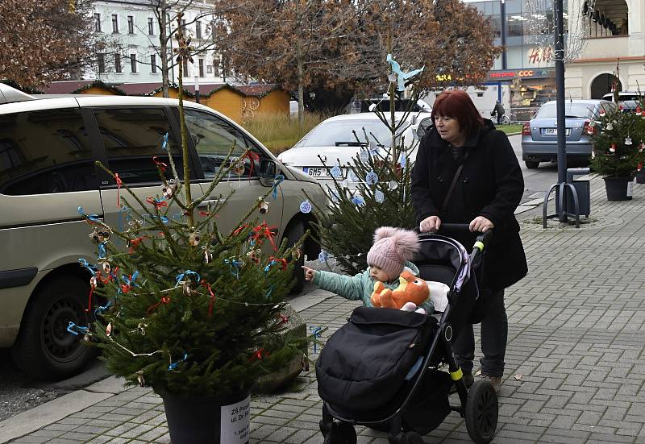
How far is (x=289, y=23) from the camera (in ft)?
121

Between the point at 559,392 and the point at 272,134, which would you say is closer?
the point at 559,392

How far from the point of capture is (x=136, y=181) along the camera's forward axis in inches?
277

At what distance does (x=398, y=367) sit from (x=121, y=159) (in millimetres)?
3723

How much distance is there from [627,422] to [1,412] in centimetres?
382

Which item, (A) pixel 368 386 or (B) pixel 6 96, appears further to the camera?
(B) pixel 6 96

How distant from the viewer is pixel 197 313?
13.6 feet

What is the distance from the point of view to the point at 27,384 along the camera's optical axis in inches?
256

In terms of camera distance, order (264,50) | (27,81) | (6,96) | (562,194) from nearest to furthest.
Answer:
(6,96) → (562,194) → (27,81) → (264,50)

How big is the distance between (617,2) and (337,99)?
23569 mm

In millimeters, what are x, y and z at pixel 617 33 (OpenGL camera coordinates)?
(19880, 12693, -61750)

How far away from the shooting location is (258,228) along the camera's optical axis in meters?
4.41

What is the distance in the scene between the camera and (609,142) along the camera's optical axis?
14734mm

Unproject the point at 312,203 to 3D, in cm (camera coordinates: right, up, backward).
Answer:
(-9, 16, -799)

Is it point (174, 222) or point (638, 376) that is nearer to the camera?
point (174, 222)

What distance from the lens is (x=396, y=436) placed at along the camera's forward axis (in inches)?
159

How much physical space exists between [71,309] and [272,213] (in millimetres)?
2613

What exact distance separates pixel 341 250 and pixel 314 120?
25285mm

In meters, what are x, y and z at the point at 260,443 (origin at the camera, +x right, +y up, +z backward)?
(-0.32, -1.17, -4.83)

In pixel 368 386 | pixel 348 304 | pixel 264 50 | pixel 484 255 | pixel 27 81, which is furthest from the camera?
pixel 264 50

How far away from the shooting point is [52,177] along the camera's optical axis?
6.38 metres

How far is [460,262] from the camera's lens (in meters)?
4.63

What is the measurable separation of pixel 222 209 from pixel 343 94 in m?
39.8
